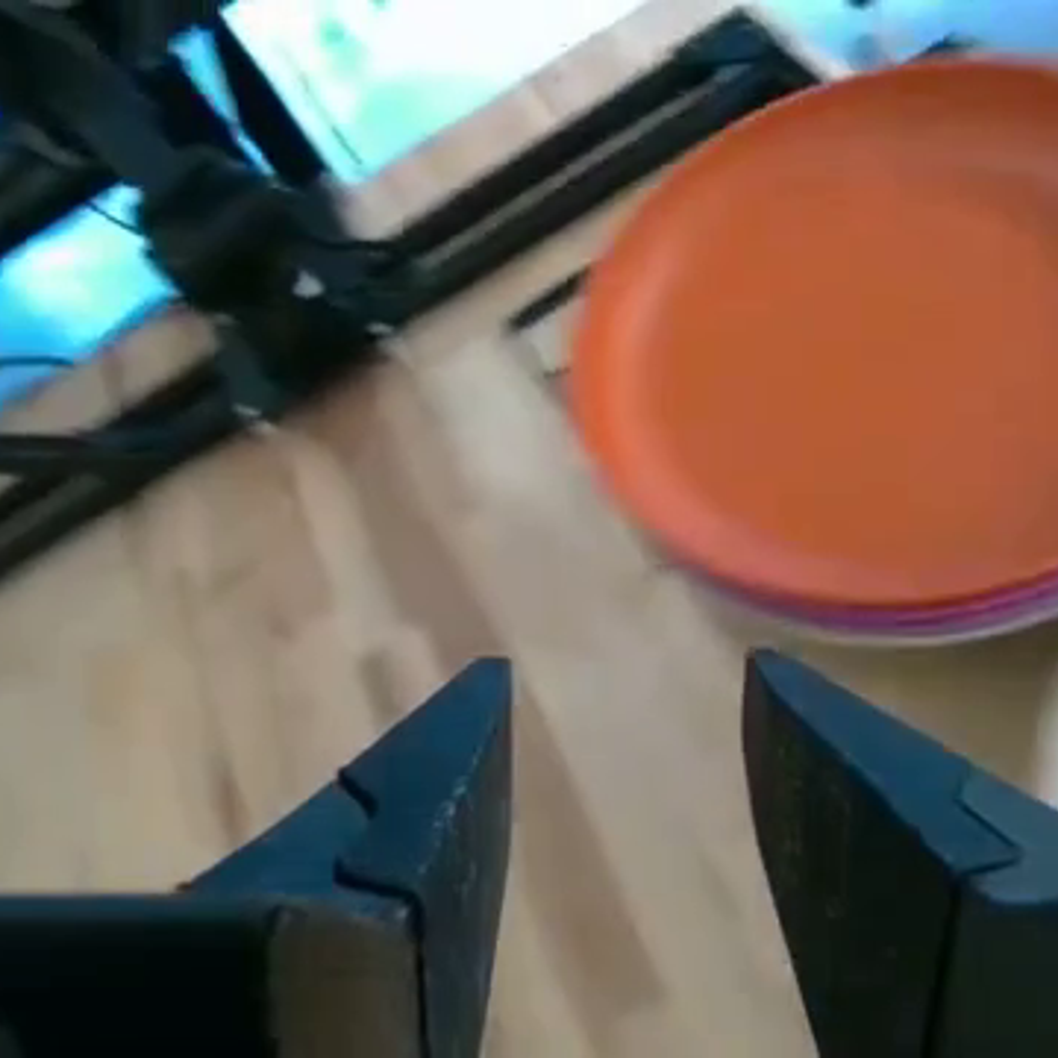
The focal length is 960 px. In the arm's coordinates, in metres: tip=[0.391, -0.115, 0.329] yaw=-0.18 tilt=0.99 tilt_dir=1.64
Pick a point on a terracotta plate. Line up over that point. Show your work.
Terracotta plate: at (936, 312)
Going straight down, the gripper lands at: (879, 1023)
Error right in the image ≈ 0.067 m
Error up in the image ≈ 0.183 m
Image right, in the arm's axes = (cos(yaw), sin(yaw)) = (cos(-0.18), sin(-0.18)) = (0.984, -0.179)
Image up, in the arm's axes = (-sin(yaw), cos(yaw)) = (0.179, 0.984)
Move = error right × image right + error up × image up = 0.067 × (0.984, -0.179) + 0.183 × (0.179, 0.984) = (0.099, 0.168) m
Goal = tip + move = (0.391, -0.115) + (0.099, 0.168) = (0.490, 0.053) m
Length of the move = √(0.099² + 0.168²) = 0.195 m
Already lined up (within 0.02 m)? 0.195 ≥ 0.02, so no
